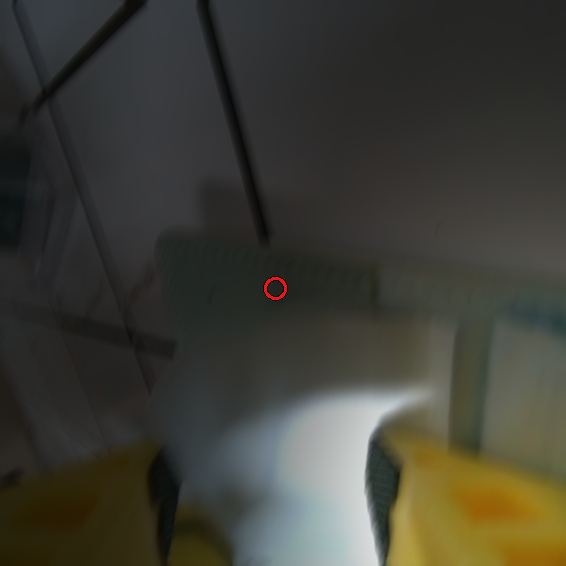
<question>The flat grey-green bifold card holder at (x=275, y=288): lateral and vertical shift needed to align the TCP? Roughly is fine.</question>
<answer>Move 0.00 m to the right and 0.03 m up.</answer>
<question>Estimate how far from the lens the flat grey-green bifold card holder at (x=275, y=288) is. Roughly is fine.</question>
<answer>Looks like 0.10 m.</answer>
